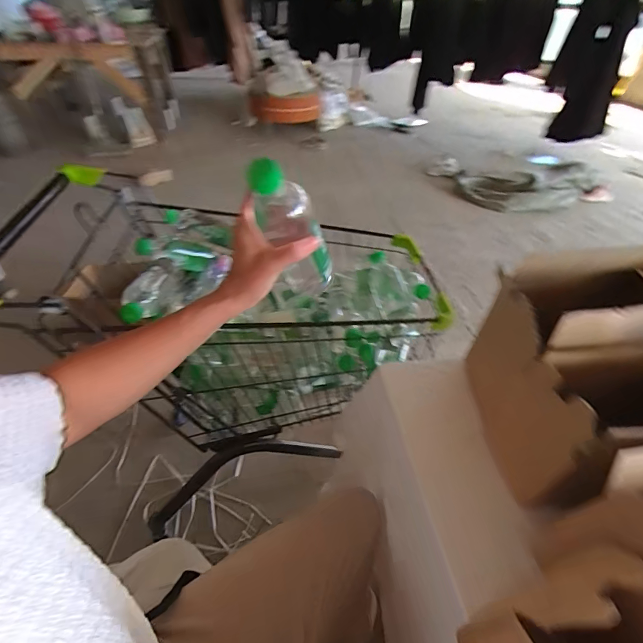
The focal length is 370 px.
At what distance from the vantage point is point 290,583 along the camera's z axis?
1.901ft

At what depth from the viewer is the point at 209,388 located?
0.677m

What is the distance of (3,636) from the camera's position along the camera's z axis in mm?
208

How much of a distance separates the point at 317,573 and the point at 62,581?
0.433 m

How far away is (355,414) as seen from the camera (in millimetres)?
810

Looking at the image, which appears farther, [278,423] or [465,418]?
[278,423]

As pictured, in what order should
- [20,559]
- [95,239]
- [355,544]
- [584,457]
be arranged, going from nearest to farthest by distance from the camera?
[20,559], [584,457], [355,544], [95,239]

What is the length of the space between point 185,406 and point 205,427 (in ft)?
0.220

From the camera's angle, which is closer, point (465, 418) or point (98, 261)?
point (465, 418)

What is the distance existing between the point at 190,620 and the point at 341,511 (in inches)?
10.40

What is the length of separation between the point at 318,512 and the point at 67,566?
431 mm

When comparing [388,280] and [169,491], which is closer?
[388,280]

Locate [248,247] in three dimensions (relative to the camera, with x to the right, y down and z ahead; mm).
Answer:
(-80, -81, 403)

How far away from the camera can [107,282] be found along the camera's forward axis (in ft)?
2.341

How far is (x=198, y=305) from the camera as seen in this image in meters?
0.427

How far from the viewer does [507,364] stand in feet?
1.916

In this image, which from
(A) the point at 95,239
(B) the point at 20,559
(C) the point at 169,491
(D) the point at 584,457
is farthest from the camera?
(C) the point at 169,491

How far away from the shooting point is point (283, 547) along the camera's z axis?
60.6 cm

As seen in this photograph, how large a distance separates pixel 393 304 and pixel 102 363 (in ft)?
1.869

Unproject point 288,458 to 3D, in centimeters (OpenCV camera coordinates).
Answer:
(-10.5, 43.9, 117.1)

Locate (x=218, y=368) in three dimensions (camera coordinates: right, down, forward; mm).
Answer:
(-187, 86, 661)

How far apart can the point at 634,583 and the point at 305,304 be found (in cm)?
66.2

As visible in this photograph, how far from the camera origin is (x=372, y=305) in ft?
2.692
